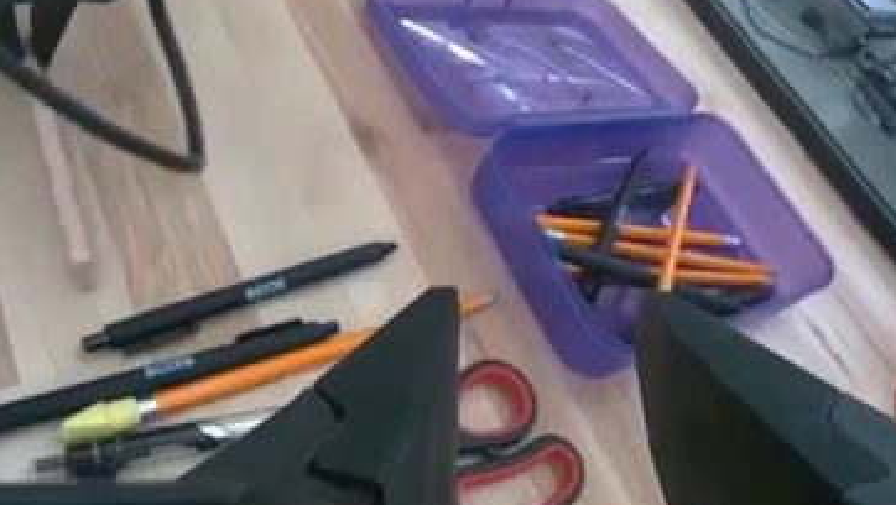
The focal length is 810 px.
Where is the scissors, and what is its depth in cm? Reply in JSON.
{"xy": [498, 451], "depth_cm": 34.6}
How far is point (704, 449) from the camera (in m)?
0.083
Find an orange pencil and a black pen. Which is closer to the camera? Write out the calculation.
Orange pencil: pixel (689, 174), depth: about 52.7 cm
Black pen: pixel (167, 323), depth: about 30.9 cm
Comparison: 30.9 < 52.7
Answer: black pen
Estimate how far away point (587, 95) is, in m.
0.549
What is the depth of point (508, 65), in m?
0.533
